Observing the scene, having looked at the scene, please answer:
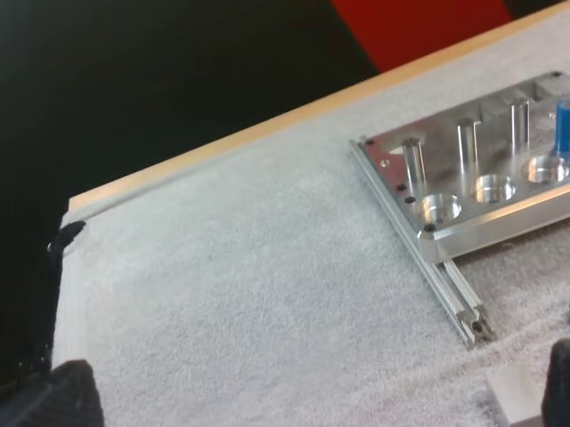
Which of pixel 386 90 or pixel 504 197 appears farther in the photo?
pixel 386 90

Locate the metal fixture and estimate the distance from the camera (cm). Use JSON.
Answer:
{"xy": [481, 190], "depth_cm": 49.1}

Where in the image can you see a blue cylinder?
(563, 133)

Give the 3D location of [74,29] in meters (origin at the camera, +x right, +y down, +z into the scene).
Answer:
(-0.376, -0.329, 0.926)

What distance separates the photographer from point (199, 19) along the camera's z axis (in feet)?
3.193

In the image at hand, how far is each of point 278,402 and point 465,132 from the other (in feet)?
0.957

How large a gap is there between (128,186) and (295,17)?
48.2 centimetres

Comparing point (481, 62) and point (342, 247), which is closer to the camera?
point (342, 247)

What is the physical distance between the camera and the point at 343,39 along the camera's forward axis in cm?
107.6

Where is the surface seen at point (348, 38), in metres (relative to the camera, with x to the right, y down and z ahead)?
(0.104, -0.366, 1.078)

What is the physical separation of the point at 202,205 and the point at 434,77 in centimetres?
36.5

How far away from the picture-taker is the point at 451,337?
44.6 cm

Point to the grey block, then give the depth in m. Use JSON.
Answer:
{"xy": [516, 401], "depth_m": 0.356}

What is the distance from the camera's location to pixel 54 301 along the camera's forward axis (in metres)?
0.622

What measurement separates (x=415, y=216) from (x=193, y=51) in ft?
2.191

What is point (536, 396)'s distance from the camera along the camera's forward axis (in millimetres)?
359

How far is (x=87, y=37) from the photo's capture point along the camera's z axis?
0.938 meters

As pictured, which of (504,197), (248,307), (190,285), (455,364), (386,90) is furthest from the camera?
(386,90)

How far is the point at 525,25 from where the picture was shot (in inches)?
31.33

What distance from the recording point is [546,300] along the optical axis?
0.449m
